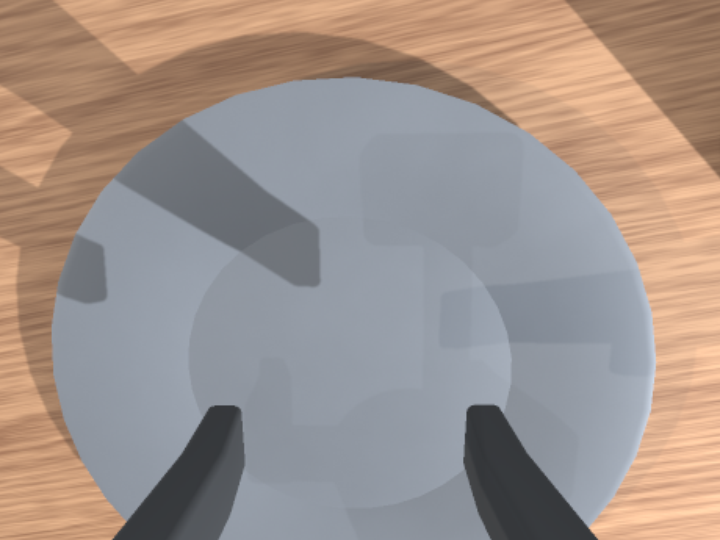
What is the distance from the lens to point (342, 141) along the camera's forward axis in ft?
0.622

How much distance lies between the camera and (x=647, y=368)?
204mm

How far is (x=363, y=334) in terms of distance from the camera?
0.220 meters

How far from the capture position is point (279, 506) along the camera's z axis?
24.4 cm

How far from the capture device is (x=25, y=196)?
21.4cm

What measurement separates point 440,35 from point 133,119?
0.111m

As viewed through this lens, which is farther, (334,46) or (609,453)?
(609,453)

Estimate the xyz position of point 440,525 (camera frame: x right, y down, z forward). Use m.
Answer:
(0.033, 0.106, 0.240)

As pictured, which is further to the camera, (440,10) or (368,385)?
(368,385)

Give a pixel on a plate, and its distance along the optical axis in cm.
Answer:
[352, 321], 21.9 cm

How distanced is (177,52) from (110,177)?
52 millimetres

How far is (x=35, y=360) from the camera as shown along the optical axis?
0.773 ft

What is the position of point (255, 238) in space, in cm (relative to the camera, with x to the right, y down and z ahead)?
(-3.8, -1.1, 21.0)

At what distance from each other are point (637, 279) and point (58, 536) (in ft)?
0.884

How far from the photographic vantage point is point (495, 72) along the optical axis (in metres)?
0.193

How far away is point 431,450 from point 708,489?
0.379 ft

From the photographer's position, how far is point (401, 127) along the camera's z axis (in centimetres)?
18.6
